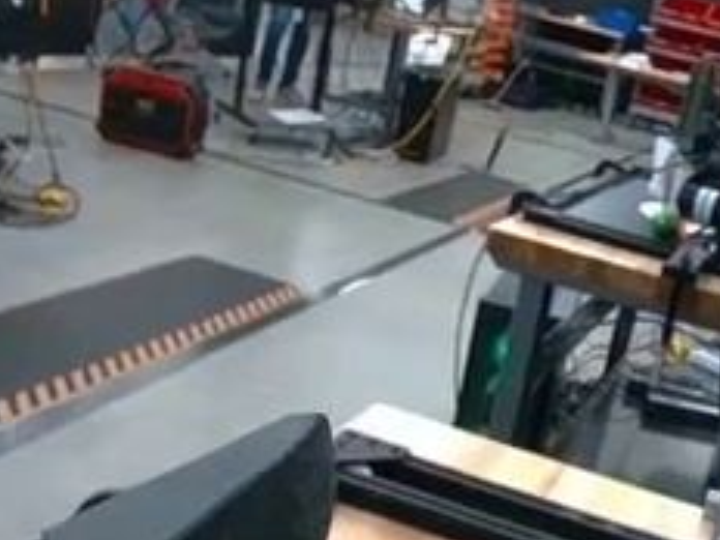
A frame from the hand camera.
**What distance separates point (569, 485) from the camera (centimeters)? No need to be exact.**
85 cm

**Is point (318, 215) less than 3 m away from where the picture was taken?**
no

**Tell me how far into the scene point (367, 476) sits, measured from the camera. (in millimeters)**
821 mm

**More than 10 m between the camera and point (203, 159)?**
no

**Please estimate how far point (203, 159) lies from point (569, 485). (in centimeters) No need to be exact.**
492 cm

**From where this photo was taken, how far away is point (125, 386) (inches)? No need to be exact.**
118 in

